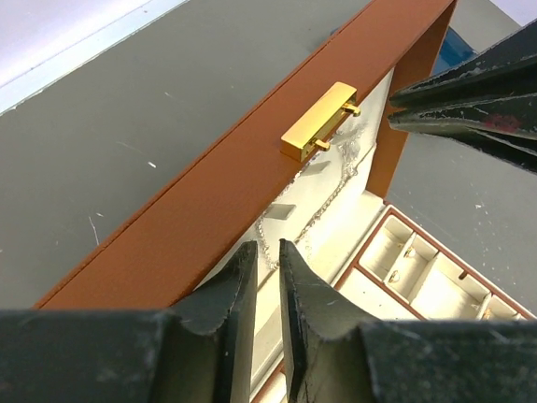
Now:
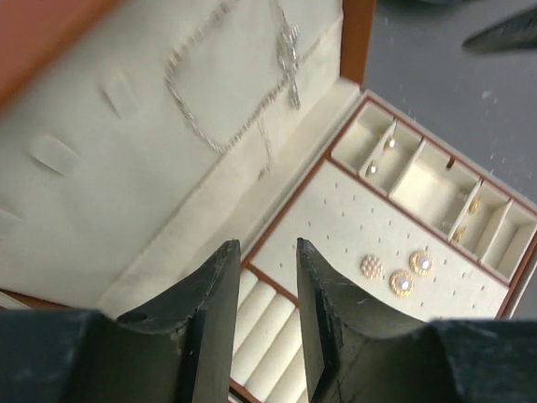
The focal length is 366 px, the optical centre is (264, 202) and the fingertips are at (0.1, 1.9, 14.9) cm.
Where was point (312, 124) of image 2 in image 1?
[342, 235]
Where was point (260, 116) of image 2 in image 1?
[306, 233]
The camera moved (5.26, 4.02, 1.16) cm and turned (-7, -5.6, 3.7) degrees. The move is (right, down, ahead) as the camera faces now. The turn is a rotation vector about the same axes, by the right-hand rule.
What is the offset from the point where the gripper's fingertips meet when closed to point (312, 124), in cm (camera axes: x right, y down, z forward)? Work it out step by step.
In image 1: (342, 235)
Lens distortion: small
Without the rotation = (342, 235) rotated by (7, 5.6, -3.7) degrees = (381, 184)
Disparity in x = 381 - 312 = 69 px
Pixels from centre = 381 - 264 = 117 px
Depth = (focal length · move right - pixels from centre · move ahead) / disparity = (366 · 5.26 - 117 · 1.16) / 69 = (1925.16 - 135.72) / 69 = 1789.44 / 69 = 25.9 cm
Right of the camera = (x - centre x) · depth / focal length = (312 - 264) · 25.9 / 366 = 3.4 cm
Down from the camera = (y - centre y) · depth / focal length = (124 - 202) · 25.9 / 366 = -5.5 cm
Offset = (right, down, depth) - fingertips = (3.4, -5.5, 25.9) - (0.1, 1.9, 14.9) = (3.3, -7.4, 11.0) cm
If I closed now, would that point be between the fingertips? no
